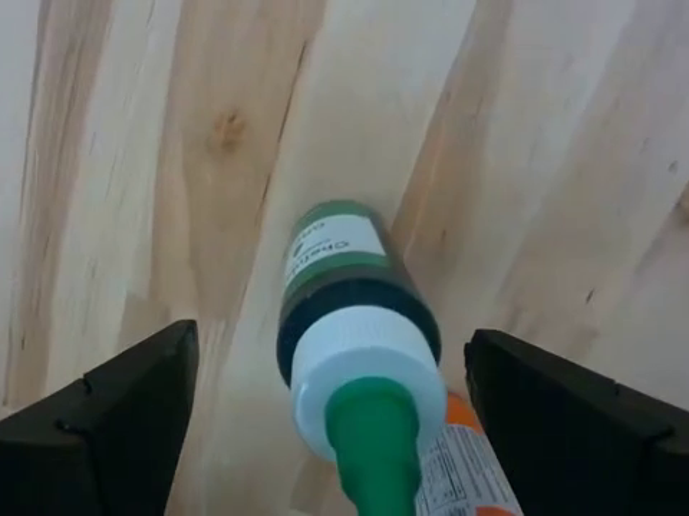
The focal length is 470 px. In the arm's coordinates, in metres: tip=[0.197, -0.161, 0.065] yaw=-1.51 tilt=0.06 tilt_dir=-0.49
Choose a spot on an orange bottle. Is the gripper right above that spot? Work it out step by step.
Orange bottle: pixel (450, 466)
Going straight down, the gripper lands at: (336, 343)
Offset right in the image: about 0.041 m
Offset up in the image: about -0.056 m
Image right, in the arm's axes = (cos(yaw), sin(yaw)) = (cos(-1.51), sin(-1.51)) = (0.061, -0.998)
Image up, in the arm's axes = (-sin(yaw), cos(yaw)) = (0.998, 0.061)
Move = offset right * image right + offset up * image up = 0.041 * (0.061, -0.998) + (-0.056) * (0.998, 0.061) = (-0.053, -0.044) m
Target = tip + move = (0.197, -0.161) + (-0.053, -0.044) = (0.144, -0.205) m
Length of the move = sqrt((-0.053)^2 + (-0.044)^2) = 0.069 m
Lined up (within 0.02 m)? 0.069 >= 0.02, so no
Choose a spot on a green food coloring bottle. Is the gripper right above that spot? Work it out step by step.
Green food coloring bottle: pixel (336, 294)
Going straight down, the gripper lands at: (336, 343)
Offset right in the image: about -0.002 m
Offset up in the image: about 0.017 m
Image right, in the arm's axes = (cos(yaw), sin(yaw)) = (cos(-1.51), sin(-1.51)) = (0.061, -0.998)
Image up, in the arm's axes = (-sin(yaw), cos(yaw)) = (0.998, 0.061)
Move = offset right * image right + offset up * image up = -0.002 * (0.061, -0.998) + 0.017 * (0.998, 0.061) = (0.017, 0.003) m
Target = tip + move = (0.197, -0.161) + (0.017, 0.003) = (0.214, -0.158) m
Length of the move = sqrt(0.017^2 + 0.003^2) = 0.017 m
Lined up (within 0.02 m)? 0.017 < 0.02, so yes
